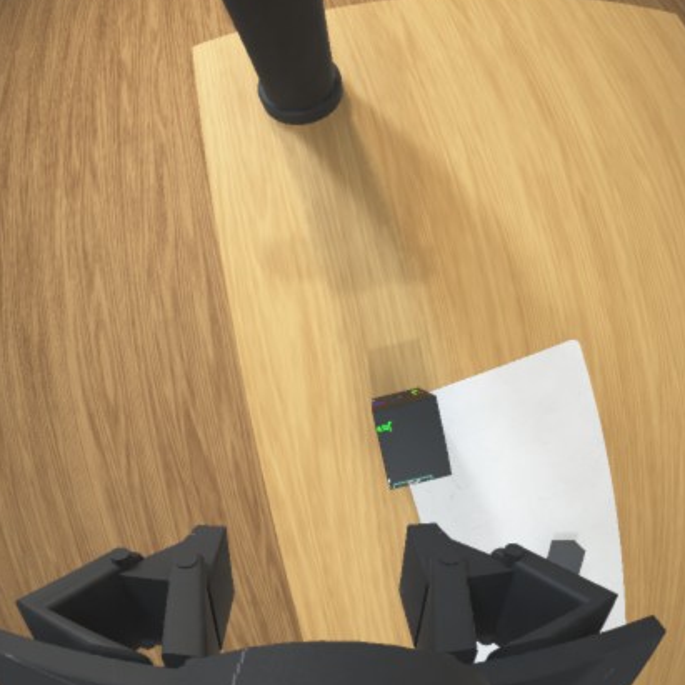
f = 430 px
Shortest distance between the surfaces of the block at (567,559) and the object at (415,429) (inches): 7
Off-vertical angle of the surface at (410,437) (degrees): 90
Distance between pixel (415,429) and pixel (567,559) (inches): 9
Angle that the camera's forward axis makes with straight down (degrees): 5
